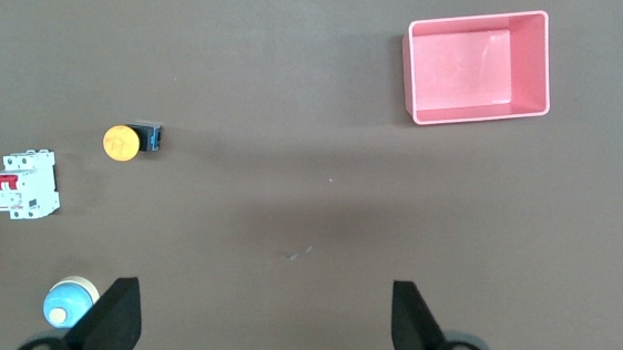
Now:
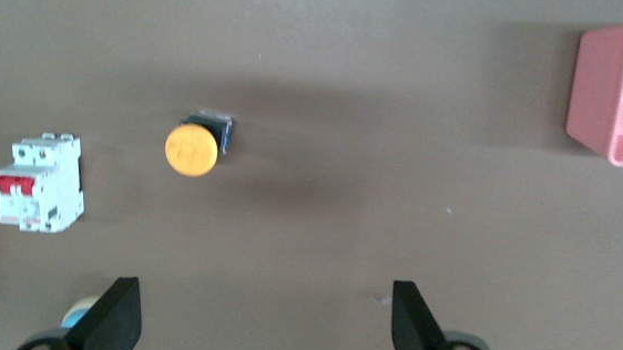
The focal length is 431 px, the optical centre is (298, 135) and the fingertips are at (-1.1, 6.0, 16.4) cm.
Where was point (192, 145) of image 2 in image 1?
[121, 138]
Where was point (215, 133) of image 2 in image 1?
[140, 131]
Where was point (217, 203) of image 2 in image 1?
[157, 190]
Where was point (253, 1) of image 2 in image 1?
[166, 41]
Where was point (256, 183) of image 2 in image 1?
[183, 171]
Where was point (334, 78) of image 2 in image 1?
[229, 88]
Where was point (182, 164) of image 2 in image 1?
[115, 153]
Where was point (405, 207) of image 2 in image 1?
[296, 180]
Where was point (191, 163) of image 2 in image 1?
[121, 151]
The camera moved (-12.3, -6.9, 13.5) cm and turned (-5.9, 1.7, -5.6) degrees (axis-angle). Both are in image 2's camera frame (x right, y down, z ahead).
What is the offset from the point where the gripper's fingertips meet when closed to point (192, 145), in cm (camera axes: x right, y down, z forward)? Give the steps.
Match in image 1: (121, 138)
Lens distortion: small
With the camera's turn undone = (121, 138) rotated by (5.9, -1.7, 5.6) degrees = (107, 75)
Parallax in x = 107 - 192 = -85 px
Pixels from centre = 107 - 298 = -191 px
Depth = (focal length * move right - pixels from centre * move ahead) / parallax = (431 * (-12.3) - (-191) * 13.5) / (-85) = (-5301.3 - (-2578.5)) / (-85) = -2722.8 / (-85) = 32.0 cm
Right of the camera = (x - centre x) * depth / focal length = (192 - 298) * 32.0 / 431 = -7.9 cm
Down from the camera = (y - centre y) * depth / focal length = (145 - 135) * 32.0 / 431 = 0.7 cm
Offset = (right, down, depth) - fingertips = (-7.9, 0.7, 32.0) - (-1.1, 6.0, 16.4) = (-6.8, -5.3, 15.6) cm
Between the fingers? no
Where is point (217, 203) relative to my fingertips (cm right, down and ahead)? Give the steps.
Match in image 1: (157, 190)
Lens distortion: small
With the camera's turn undone = (157, 190) rotated by (5.9, -1.7, 5.6) degrees = (141, 131)
Parallax in x = 141 - 217 = -76 px
Pixels from centre = 141 - 298 = -157 px
Depth = (focal length * move right - pixels from centre * move ahead) / parallax = (431 * (-12.3) - (-157) * 13.5) / (-76) = (-5301.3 - (-2119.5)) / (-76) = -3181.8 / (-76) = 41.9 cm
Right of the camera = (x - centre x) * depth / focal length = (217 - 298) * 41.9 / 431 = -7.9 cm
Down from the camera = (y - centre y) * depth / focal length = (203 - 135) * 41.9 / 431 = 6.6 cm
Offset = (right, down, depth) - fingertips = (-7.9, 6.6, 41.9) - (-1.1, 6.0, 16.4) = (-6.8, 0.6, 25.5) cm
Between the fingers? no
